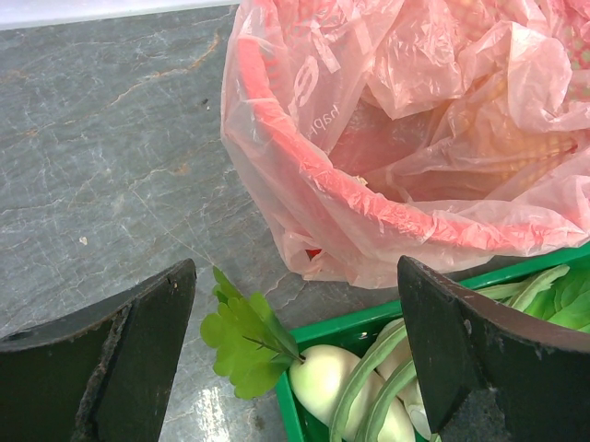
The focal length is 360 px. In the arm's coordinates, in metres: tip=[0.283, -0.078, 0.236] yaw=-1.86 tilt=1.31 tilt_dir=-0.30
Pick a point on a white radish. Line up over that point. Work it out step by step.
White radish: at (318, 379)
Going straight down, the gripper lands at: (285, 327)
Gap right in the image ≈ 0.025 m
Gap up in the image ≈ -0.038 m
Image right, in the arm's axes = (cos(yaw), sin(yaw)) = (cos(-1.86), sin(-1.86)) = (-0.285, -0.958)
Image up, in the arm's axes = (-sin(yaw), cos(yaw)) = (0.958, -0.285)
Move = gap right × image right + gap up × image up = 0.025 × (-0.285, -0.958) + (-0.038) × (0.958, -0.285) = (-0.044, -0.013) m
New position = tip + move = (0.283, -0.078) + (-0.044, -0.013) = (0.239, -0.091) m
Length of the move = √((-0.044)² + (-0.013)²) = 0.046 m
Lined up already (within 0.02 m)? 0.046 ≥ 0.02, so no
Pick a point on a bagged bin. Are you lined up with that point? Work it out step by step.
Bagged bin: at (394, 128)
Going straight down, the gripper lands at: (285, 327)
Gap right in the image ≈ 0.099 m
Gap up in the image ≈ 0.180 m
Image right, in the arm's axes = (cos(yaw), sin(yaw)) = (cos(-1.86), sin(-1.86)) = (-0.285, -0.958)
Image up, in the arm's axes = (-sin(yaw), cos(yaw)) = (0.958, -0.285)
Move = gap right × image right + gap up × image up = 0.099 × (-0.285, -0.958) + 0.180 × (0.958, -0.285) = (0.144, -0.146) m
New position = tip + move = (0.283, -0.078) + (0.144, -0.146) = (0.427, -0.224) m
Length of the move = √(0.144² + (-0.146)²) = 0.205 m
Lined up (within 0.02 m)? 0.205 ≥ 0.02, so no
